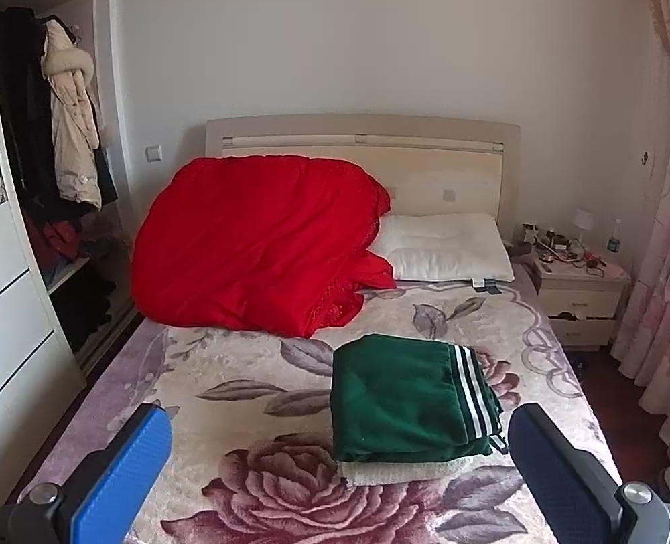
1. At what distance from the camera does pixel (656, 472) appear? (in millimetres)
It's roughly 1019 mm from the lens.
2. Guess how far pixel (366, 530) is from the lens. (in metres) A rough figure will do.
The depth is 0.63 m.
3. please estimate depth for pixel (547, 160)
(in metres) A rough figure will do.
1.58 m from the camera.
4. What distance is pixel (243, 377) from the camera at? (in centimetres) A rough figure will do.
It's about 104 cm away.
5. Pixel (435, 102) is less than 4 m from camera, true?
Yes.
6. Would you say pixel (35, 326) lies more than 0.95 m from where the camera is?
Yes.
